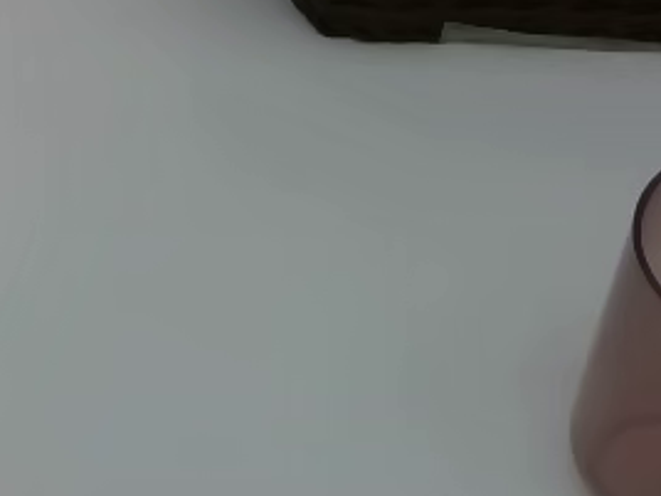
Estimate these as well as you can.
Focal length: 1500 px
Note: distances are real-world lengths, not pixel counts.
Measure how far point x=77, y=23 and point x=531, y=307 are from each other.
My estimate is 8.1 in.

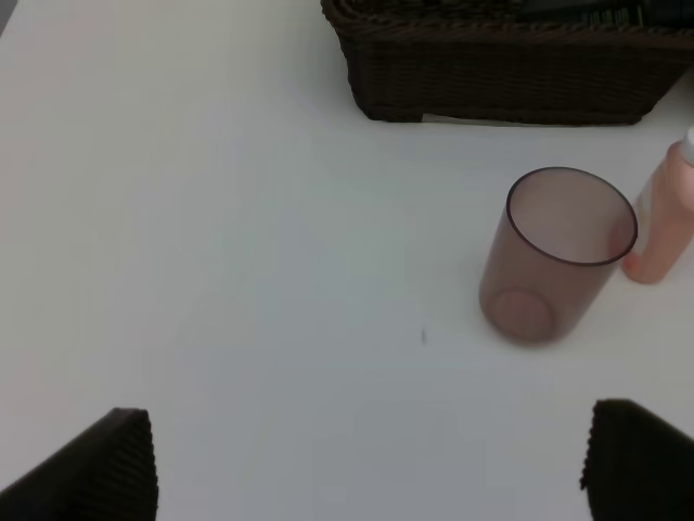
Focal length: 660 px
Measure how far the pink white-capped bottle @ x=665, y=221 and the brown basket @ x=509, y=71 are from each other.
My estimate is 6.3 in.

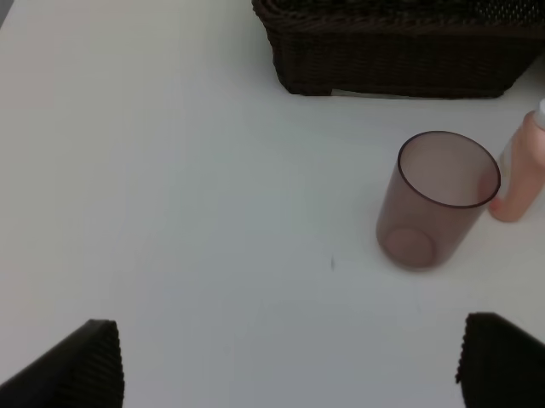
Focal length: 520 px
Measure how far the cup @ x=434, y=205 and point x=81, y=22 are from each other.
My estimate is 19.2 in.

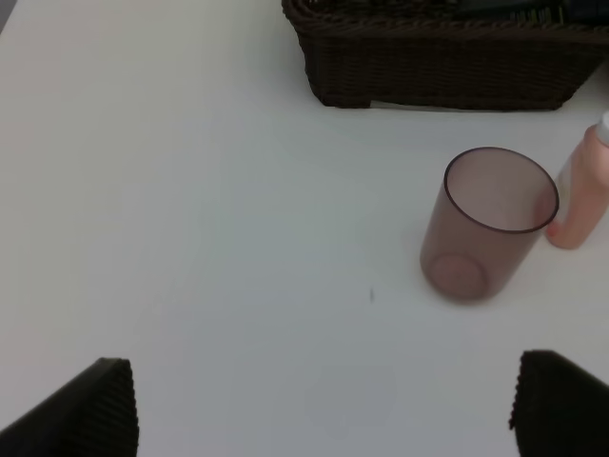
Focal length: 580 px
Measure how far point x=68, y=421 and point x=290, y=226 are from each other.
My estimate is 15.2 in.

